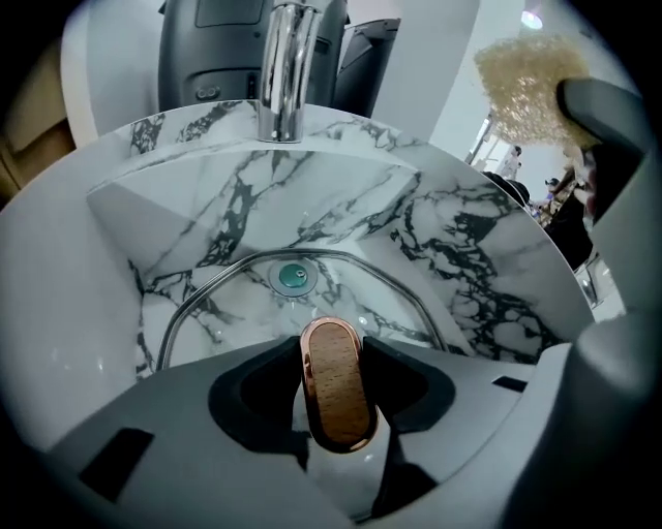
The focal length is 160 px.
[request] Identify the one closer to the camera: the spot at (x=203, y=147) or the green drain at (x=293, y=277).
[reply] the spot at (x=203, y=147)
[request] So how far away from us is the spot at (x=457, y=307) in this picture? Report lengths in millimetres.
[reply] 184 mm
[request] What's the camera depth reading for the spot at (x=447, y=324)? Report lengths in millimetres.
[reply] 182 mm
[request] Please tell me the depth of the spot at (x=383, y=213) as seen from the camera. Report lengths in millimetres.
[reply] 233 mm
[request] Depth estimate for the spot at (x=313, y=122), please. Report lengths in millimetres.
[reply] 160 mm
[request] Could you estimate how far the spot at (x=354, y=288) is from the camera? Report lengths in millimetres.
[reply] 196 mm
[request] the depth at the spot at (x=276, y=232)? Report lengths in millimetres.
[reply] 181 mm
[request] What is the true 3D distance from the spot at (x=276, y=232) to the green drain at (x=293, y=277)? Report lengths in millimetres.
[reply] 58 mm
